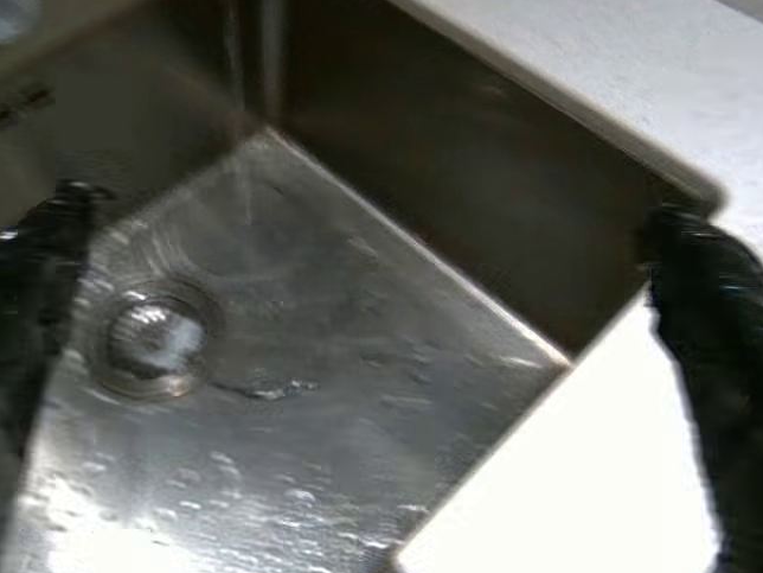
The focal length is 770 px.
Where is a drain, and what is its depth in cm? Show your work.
Pixel: (159, 324)
Edge pixels: (101, 321), (207, 355)
Size in the image = sqrt((207 - 101)**2 + (355 - 321)**2) = 111 px
Real size ~ 9.3 cm
Depth = focal length * real size / size in the image = 770 * 9.3 / 111 = 64.5 cm
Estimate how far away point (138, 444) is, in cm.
58.4
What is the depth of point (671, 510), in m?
0.34
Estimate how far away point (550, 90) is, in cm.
50.2
